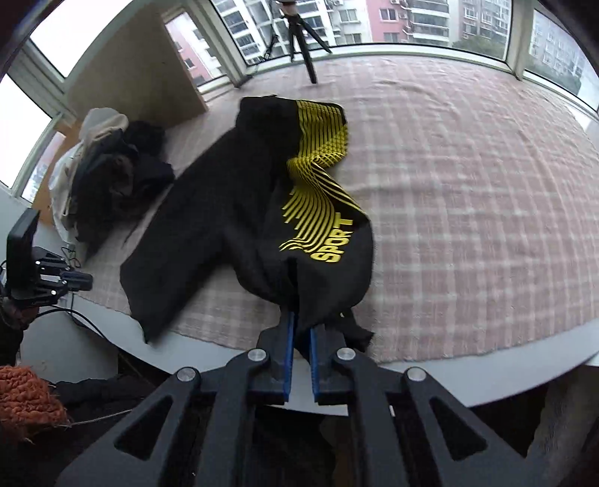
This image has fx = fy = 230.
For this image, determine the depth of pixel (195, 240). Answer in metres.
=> Looks like 0.36 metres.
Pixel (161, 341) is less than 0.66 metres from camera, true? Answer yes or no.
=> Yes.
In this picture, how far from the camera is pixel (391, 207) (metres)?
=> About 0.29 metres from the camera.
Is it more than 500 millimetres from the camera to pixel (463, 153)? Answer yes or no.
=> No.
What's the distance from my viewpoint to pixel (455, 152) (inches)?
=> Roughly 11 inches from the viewpoint.
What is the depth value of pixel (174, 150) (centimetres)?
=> I'd estimate 52 centimetres.
